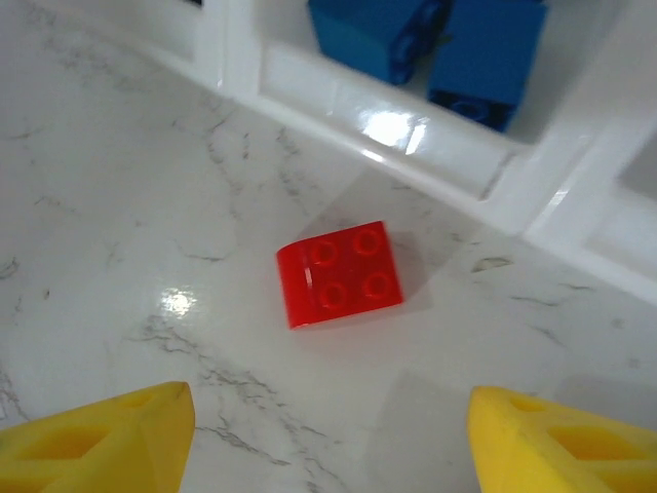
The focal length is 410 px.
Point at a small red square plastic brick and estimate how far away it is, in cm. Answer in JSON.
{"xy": [341, 273], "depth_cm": 14.5}
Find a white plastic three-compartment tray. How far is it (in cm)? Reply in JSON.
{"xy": [411, 135], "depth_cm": 13.2}
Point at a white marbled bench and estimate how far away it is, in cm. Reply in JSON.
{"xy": [124, 205], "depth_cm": 19.2}
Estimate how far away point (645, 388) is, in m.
0.142
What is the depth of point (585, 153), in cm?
10.6
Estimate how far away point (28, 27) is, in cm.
22.4
